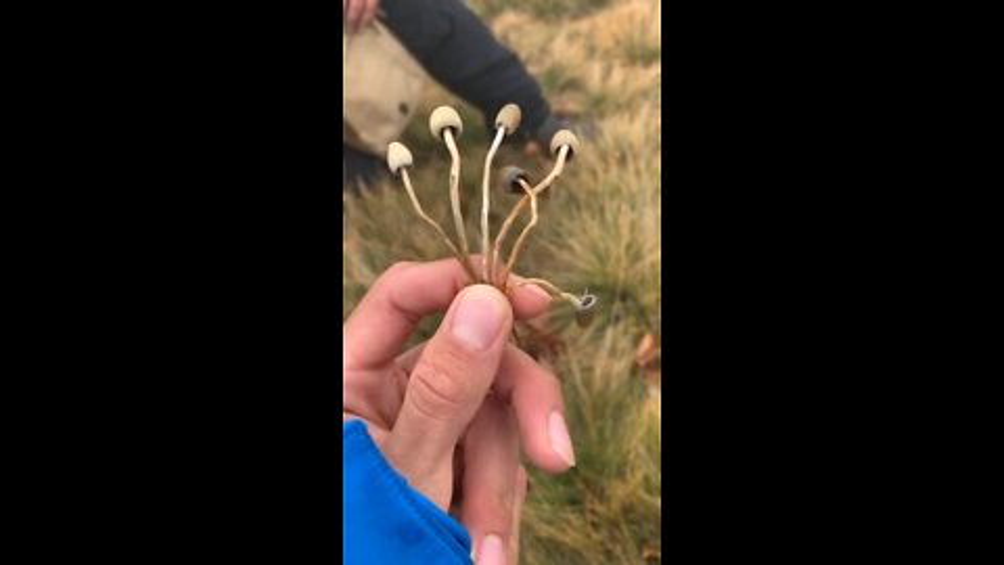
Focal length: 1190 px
* **the mushroom stem at pixel (x=488, y=206) grip opening:** 0.002 m
* **length estimate for the bunch of mushrooms at pixel (x=513, y=183):** 0.070 m
* **camera depth of the bunch of mushrooms at pixel (x=513, y=183):** 0.329 m
* **the mushroom stem at pixel (x=488, y=206) camera depth:** 0.330 m
* **distance between the bunch of mushrooms at pixel (x=513, y=183) and the mushroom stem at pixel (x=488, y=206):** 0.009 m
